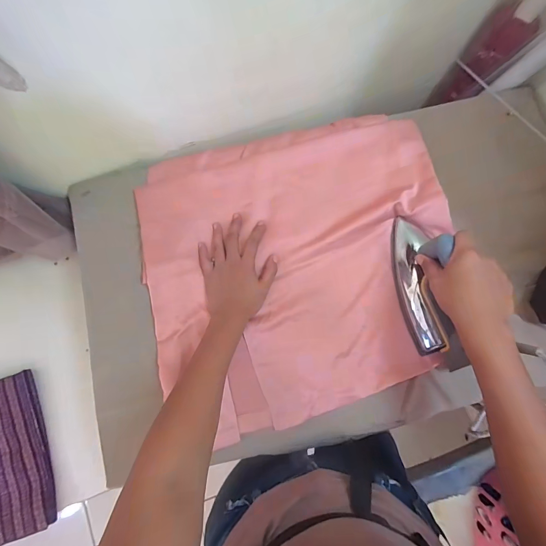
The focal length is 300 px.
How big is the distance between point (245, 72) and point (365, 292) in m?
0.405

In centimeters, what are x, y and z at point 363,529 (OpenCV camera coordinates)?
(9.0, 25.4, 29.7)

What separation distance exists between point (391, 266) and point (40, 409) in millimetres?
695

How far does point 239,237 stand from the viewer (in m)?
0.469

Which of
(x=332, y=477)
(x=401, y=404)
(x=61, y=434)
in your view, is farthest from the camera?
(x=61, y=434)

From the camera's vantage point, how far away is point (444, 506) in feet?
2.521

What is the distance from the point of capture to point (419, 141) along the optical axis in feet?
1.602

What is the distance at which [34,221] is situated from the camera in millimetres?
476

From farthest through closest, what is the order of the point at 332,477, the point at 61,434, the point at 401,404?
the point at 61,434, the point at 401,404, the point at 332,477

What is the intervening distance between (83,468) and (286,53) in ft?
2.735

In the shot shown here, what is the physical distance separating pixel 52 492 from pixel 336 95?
0.872 metres

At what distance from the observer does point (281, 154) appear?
513mm

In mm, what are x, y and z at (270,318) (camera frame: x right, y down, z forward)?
(-4, 69, 455)

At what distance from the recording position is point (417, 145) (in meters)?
0.488

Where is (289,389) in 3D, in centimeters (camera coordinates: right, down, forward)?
(2.3, 16.9, 43.8)

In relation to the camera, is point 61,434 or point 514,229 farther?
point 61,434

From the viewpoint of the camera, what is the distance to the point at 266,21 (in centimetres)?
47.4

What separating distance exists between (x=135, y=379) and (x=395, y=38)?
2.382ft

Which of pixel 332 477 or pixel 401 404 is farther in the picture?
pixel 401 404

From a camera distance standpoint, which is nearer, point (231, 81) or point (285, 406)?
point (285, 406)

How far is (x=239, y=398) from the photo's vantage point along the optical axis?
0.440 m

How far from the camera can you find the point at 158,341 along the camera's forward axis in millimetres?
455

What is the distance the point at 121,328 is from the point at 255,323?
0.222 m
